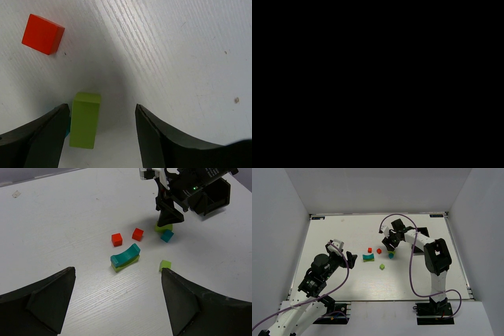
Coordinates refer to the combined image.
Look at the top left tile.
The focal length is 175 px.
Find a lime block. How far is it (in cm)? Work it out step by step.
Pixel: (85, 120)
Endpoints: (80, 147), (87, 92)
Span in pixels = sqrt((87 - 80)**2 + (147 - 92)**2) = 55 px
Physical span ~ 5.4 cm
Distance from the camera = focal length * physical span / span in pixels = 175 * 5.4 / 55 = 17.2 cm
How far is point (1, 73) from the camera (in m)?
0.17
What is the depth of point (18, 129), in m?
0.09
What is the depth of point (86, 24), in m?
0.16
